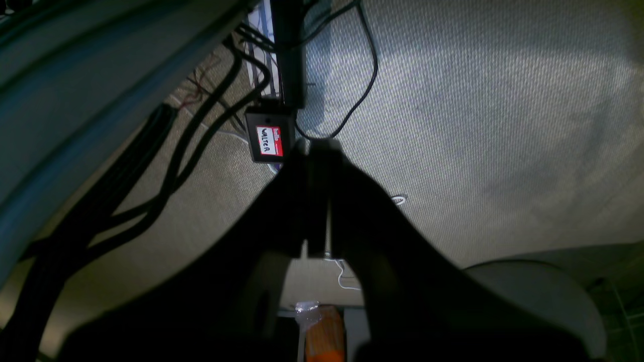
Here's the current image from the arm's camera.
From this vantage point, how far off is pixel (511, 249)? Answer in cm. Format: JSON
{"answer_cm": 92.1}
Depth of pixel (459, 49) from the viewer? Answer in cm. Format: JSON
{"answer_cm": 49.2}
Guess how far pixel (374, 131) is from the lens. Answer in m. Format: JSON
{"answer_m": 0.621}
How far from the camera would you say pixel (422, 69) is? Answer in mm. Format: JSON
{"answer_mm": 520}
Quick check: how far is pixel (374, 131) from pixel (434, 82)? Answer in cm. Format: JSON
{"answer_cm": 15.6}
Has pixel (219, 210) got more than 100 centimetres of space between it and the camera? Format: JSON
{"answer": false}
